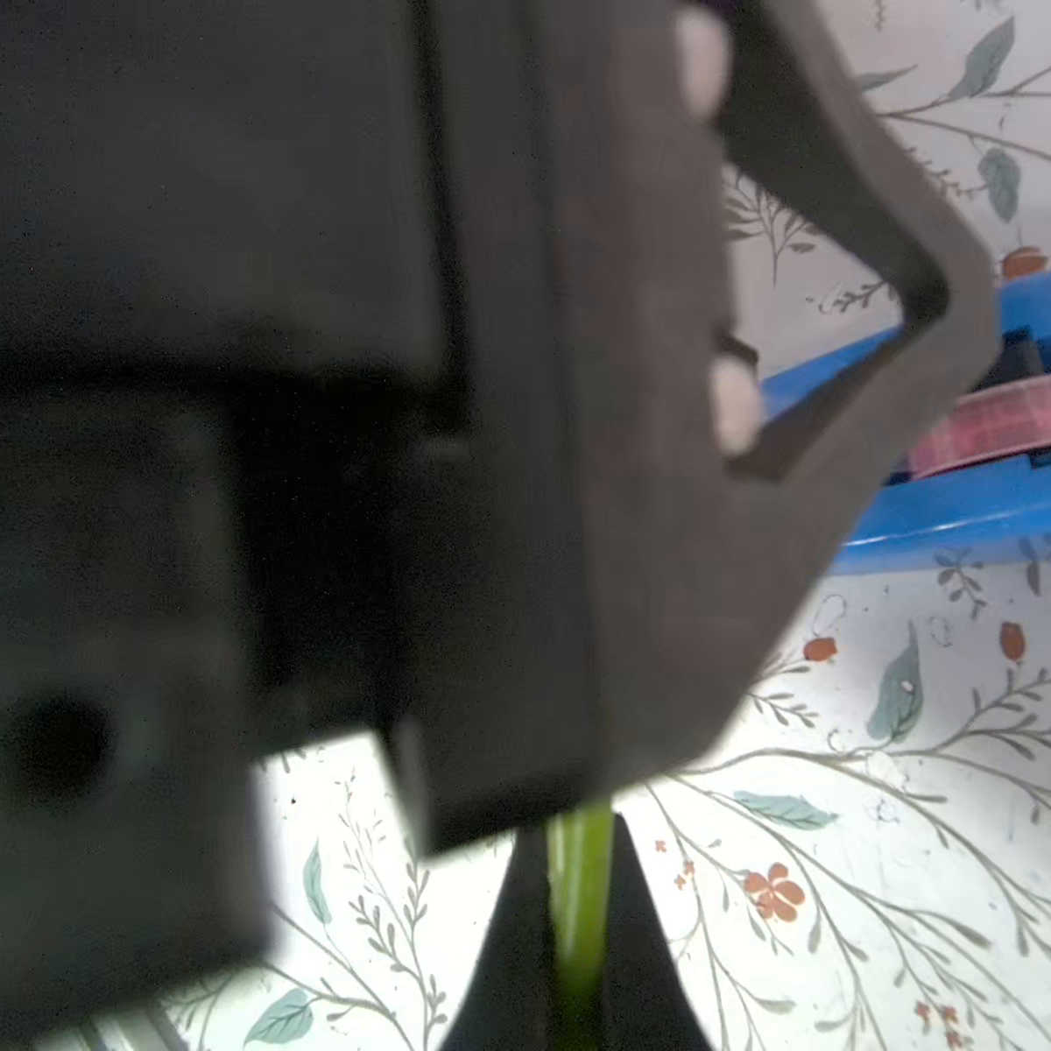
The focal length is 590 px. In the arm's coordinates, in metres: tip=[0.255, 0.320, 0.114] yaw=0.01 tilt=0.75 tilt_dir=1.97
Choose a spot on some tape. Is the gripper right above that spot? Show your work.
Tape: pixel (1016, 418)
Spot straight below the gripper: (681, 756)
Gap right in the image ≈ 0.082 m
Gap up in the image ≈ 0.074 m
Image right, in the arm's axes = (cos(yaw), sin(yaw)) = (cos(0.01), sin(0.01)) = (1.000, 0.010)
Image up, in the arm's axes = (-sin(yaw), cos(yaw)) = (-0.010, 1.000)
Move = gap right · image right + gap up · image up = 0.082 · (1.000, 0.010) + 0.074 · (-0.010, 1.000) = (0.081, 0.075) m
Target = tip + move = (0.255, 0.320) + (0.081, 0.075) = (0.336, 0.395) m
Length of the move = √(0.081² + 0.075²) = 0.110 m
Lined up (within 0.02 m)? 0.110 ≥ 0.02, so no
